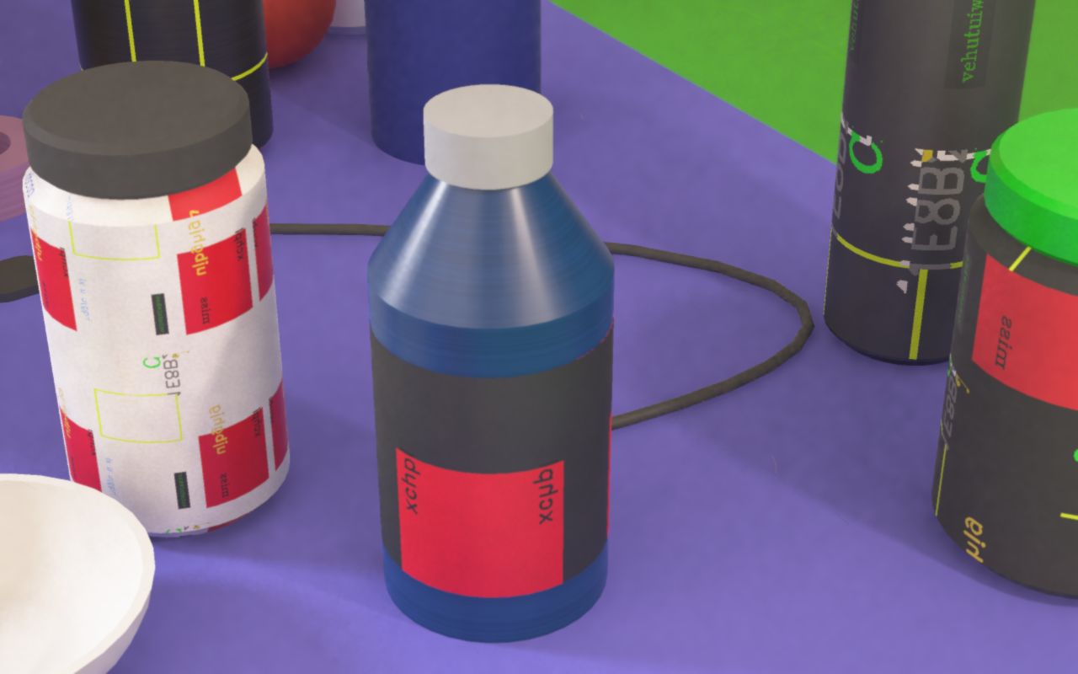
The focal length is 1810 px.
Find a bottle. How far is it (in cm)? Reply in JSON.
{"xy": [492, 380], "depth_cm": 42.2}
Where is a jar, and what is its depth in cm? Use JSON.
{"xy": [158, 291], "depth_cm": 45.5}
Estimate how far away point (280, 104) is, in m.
0.755
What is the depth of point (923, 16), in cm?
51.5
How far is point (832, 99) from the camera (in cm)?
286.8
